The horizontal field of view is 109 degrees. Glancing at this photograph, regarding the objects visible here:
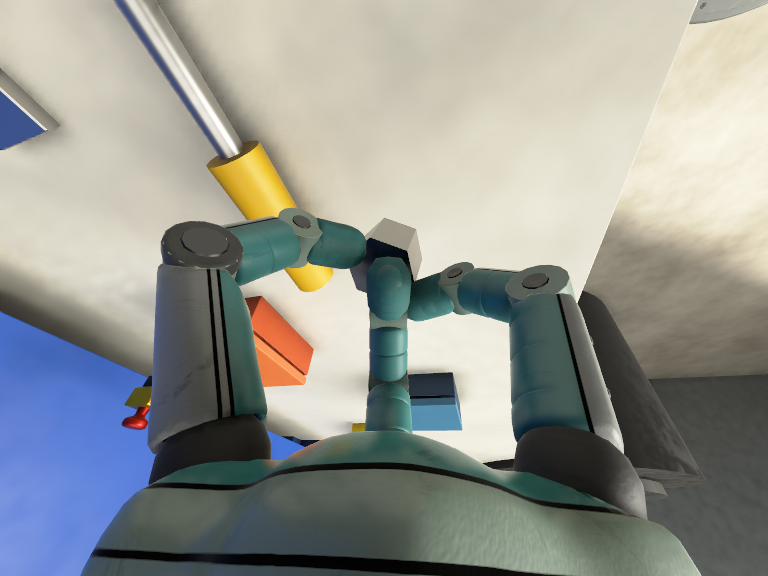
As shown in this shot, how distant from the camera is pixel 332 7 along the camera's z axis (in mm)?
161

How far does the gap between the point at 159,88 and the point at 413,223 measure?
22.2cm

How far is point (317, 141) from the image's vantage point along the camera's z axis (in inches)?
8.62

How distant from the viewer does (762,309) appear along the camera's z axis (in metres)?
1.549

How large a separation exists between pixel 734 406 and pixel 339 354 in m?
3.216

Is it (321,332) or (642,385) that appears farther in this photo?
(642,385)

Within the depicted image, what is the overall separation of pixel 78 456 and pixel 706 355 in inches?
125.46

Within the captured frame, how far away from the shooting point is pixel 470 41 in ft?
0.551

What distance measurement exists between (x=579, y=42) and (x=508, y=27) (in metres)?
0.045

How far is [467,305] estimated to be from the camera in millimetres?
103

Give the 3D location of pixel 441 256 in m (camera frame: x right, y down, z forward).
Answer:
(0.064, -0.035, 0.304)

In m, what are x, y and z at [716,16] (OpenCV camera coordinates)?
(0.658, -0.538, 0.539)

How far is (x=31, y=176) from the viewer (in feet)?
0.855

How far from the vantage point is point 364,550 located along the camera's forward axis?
0.022 m

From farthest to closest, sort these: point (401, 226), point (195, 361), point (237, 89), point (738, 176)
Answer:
point (738, 176)
point (237, 89)
point (401, 226)
point (195, 361)

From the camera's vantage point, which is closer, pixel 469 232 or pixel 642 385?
pixel 469 232

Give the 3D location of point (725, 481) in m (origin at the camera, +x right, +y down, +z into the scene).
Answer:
(2.286, 1.295, 1.821)

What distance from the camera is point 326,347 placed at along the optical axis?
0.488 metres

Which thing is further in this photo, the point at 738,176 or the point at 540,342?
the point at 738,176

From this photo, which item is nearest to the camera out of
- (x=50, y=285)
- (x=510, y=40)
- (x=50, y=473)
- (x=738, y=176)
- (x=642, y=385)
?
(x=510, y=40)

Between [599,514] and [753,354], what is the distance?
3.208 m

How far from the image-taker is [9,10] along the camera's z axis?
0.171 m

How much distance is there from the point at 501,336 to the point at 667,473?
3.995 feet
